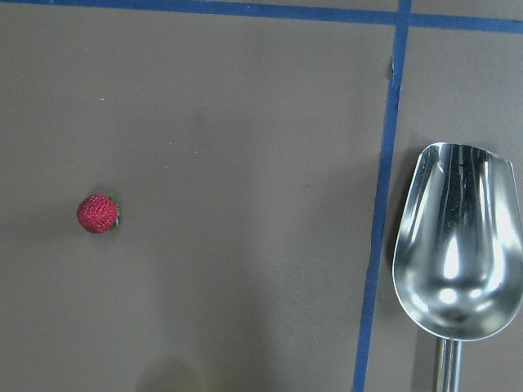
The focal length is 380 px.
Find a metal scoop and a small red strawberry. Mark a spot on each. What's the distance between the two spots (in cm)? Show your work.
Metal scoop: at (458, 263), depth: about 29.3 cm
Small red strawberry: at (96, 212), depth: about 30.6 cm
Difference in the image plane: about 28.9 cm
Depth difference = 30.6 - 29.3 = 1.3 cm
Total distance = sqrt(difference in the image plane^2 + depth difference^2) = sqrt(28.9^2 + 1.3^2) = 28.9 cm
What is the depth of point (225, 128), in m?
0.313
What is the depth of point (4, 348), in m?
0.347
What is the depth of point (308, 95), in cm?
30.6
